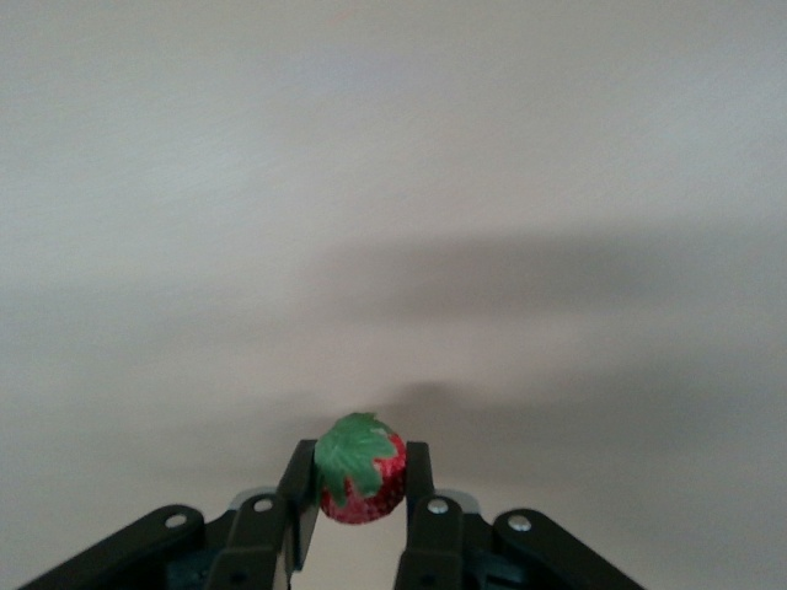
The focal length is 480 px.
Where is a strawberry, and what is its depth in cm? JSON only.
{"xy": [359, 455], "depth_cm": 13.6}
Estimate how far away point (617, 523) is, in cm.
20.1
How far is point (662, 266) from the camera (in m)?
0.182
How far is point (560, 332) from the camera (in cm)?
18.8
